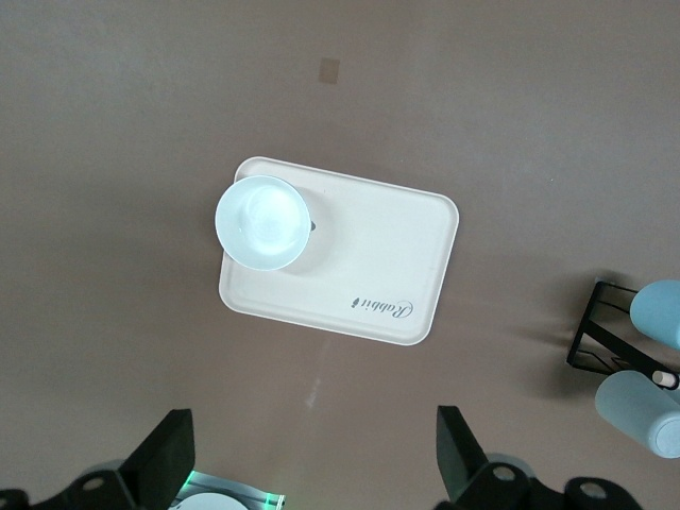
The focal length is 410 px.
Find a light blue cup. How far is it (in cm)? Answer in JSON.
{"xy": [655, 307], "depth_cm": 47.0}
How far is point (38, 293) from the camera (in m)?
0.599
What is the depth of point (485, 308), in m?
0.589
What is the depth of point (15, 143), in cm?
55.3
